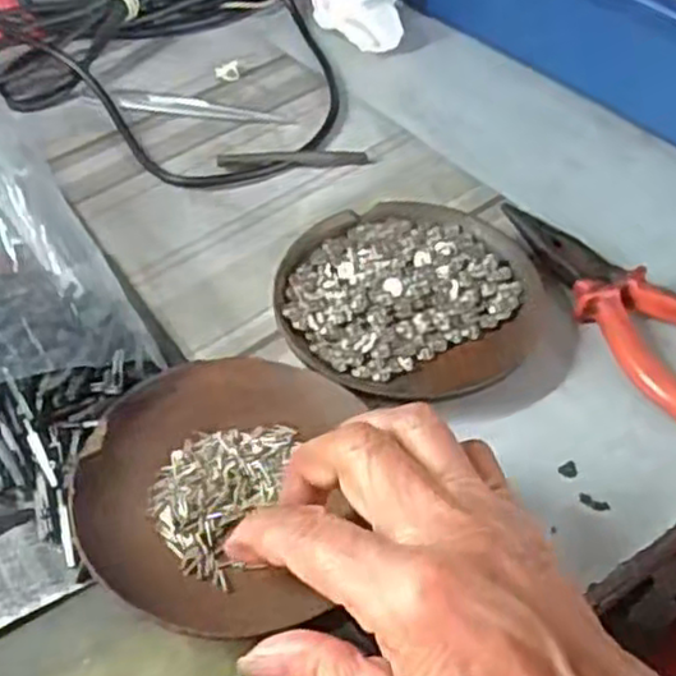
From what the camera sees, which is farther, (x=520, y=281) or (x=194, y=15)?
(x=194, y=15)

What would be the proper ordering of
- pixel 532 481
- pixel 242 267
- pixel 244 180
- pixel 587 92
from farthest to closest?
pixel 587 92, pixel 244 180, pixel 242 267, pixel 532 481

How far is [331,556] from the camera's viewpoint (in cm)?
23.9

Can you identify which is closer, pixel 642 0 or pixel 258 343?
pixel 258 343

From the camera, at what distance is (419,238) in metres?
0.401

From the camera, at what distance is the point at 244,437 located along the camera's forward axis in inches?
13.06

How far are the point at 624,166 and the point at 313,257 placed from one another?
185 mm

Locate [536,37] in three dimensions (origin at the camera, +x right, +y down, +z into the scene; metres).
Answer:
(0.116, -0.176, 0.516)

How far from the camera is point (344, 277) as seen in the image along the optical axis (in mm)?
384

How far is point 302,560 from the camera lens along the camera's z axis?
0.244 meters

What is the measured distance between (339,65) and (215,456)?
295 mm

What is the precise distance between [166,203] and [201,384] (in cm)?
13.5

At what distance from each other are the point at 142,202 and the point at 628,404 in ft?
0.835

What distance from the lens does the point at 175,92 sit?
19.91 inches

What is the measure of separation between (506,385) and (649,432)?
5.9 centimetres

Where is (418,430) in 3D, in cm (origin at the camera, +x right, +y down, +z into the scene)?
(2.5, 2.8, 26.8)

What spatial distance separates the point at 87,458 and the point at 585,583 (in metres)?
0.185

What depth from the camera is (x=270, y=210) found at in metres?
0.437

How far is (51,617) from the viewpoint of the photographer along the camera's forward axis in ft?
0.965

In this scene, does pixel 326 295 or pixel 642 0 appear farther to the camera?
pixel 642 0

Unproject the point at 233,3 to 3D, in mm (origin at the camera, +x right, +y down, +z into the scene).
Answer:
(-68, -218, 564)

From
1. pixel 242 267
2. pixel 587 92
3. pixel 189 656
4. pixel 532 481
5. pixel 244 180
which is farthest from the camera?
pixel 587 92

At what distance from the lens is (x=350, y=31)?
0.537m
